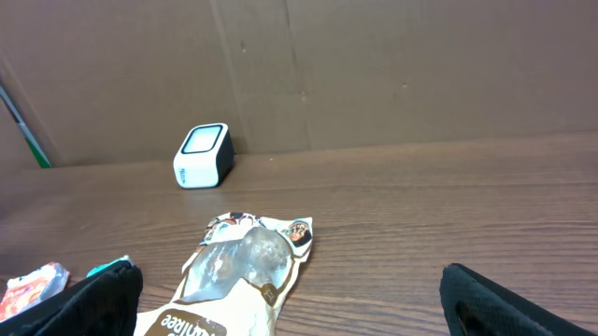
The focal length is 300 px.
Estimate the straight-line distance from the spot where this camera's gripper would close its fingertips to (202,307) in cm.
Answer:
22.0

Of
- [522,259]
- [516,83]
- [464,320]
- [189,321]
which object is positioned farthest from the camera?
[516,83]

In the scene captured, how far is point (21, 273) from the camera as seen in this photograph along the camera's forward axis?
0.43 m

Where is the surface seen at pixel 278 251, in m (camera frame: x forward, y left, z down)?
(0.340, 0.019, 0.095)

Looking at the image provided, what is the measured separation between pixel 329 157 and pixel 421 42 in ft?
0.85

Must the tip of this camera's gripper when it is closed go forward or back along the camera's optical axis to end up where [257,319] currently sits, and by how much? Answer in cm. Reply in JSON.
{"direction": "forward", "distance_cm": 17.5}

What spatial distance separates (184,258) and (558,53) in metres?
0.64

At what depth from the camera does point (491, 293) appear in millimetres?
72

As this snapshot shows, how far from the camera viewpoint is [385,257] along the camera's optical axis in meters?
0.34

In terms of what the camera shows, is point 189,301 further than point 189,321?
Yes

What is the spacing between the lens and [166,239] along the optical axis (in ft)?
1.47

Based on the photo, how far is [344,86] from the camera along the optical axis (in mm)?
576

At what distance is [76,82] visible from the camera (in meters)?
0.74

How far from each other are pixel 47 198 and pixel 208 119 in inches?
15.89

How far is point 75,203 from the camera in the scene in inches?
24.63

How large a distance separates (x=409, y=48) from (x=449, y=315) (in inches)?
20.37

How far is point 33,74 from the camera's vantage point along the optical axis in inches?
30.12

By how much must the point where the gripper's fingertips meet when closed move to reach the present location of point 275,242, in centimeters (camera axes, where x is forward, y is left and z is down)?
(25.4, 2.4, 5.2)

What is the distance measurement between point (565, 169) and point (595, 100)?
165mm

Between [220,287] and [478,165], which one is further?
[478,165]

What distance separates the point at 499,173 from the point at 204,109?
0.58 meters

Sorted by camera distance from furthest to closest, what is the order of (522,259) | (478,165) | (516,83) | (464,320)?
(516,83)
(478,165)
(522,259)
(464,320)

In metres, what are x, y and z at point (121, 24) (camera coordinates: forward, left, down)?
(0.635, 0.369, -0.301)

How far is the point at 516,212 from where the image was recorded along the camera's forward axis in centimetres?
36.6

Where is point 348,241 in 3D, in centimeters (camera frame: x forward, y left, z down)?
(37.5, -6.4, 9.2)

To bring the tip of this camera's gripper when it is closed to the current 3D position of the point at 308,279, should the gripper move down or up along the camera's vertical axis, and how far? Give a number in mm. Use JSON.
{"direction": "down", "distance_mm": 88}
